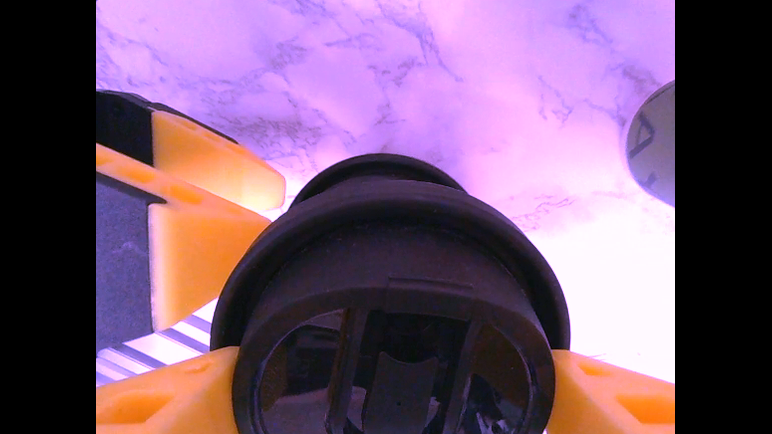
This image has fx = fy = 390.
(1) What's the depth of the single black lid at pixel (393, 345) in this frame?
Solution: It's about 7.6 centimeters away.
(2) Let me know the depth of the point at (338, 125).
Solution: I'd say 23.1 centimeters.
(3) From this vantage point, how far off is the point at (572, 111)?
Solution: It's roughly 21.3 centimeters from the lens.
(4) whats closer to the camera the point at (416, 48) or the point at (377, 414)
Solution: The point at (377, 414).
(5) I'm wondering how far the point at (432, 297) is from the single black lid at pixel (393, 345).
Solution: 1.6 centimeters or so.
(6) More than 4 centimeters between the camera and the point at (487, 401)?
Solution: Yes.
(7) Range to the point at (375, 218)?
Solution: 8.3 centimeters from the camera.
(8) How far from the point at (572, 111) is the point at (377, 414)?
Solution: 19.5 centimeters
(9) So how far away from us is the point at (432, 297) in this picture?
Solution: Looks like 6.8 centimeters.
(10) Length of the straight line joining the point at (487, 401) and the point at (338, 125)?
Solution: About 18.2 centimeters, straight-line.
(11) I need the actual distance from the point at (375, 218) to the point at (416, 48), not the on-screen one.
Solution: About 16.4 centimeters, straight-line.
